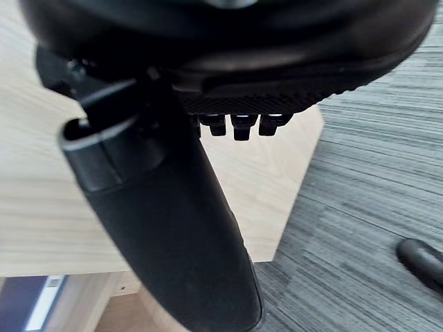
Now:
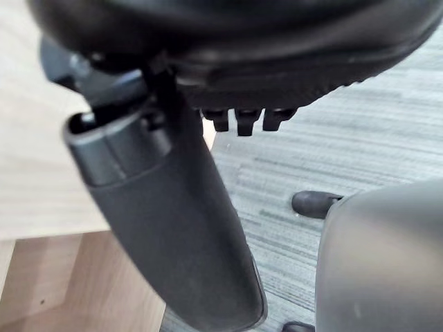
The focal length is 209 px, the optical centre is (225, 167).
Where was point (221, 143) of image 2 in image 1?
[305, 180]
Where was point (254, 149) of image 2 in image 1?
[343, 193]
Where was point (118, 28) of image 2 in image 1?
on the gripper
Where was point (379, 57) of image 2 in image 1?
on the gripper
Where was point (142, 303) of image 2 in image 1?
hidden
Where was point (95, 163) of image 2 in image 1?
moved
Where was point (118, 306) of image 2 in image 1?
hidden
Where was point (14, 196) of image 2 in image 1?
hidden
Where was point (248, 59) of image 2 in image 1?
on the gripper
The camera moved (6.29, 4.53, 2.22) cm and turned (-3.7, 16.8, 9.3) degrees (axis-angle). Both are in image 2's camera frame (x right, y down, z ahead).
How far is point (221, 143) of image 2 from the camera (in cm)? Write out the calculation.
Match in image 1: (305, 180)
Lens distortion: small
With the camera's turn undone = (305, 180) rotated by (3.7, -16.8, -9.3) degrees = (240, 159)
Shift in x = 240 - 221 = 19 px
Pixels from centre = 240 - 225 = 15 px
Depth = (focal length · move right - pixels from centre · move ahead) / shift = (209 · 6.29 - 15 · 2.22) / 19 = (1314.61 - 33.3) / 19 = 1281.31 / 19 = 67.4 cm
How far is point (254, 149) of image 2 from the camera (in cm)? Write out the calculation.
Match in image 1: (343, 193)
Lens distortion: small
With the camera's turn undone = (343, 193) rotated by (3.7, -16.8, -9.3) degrees = (273, 165)
Shift in x = 273 - 254 = 19 px
Pixels from centre = 273 - 225 = 48 px
Depth = (focal length · move right - pixels from centre · move ahead) / shift = (209 · 6.29 - 48 · 2.22) / 19 = (1314.61 - 106.56) / 19 = 1208.05 / 19 = 63.6 cm
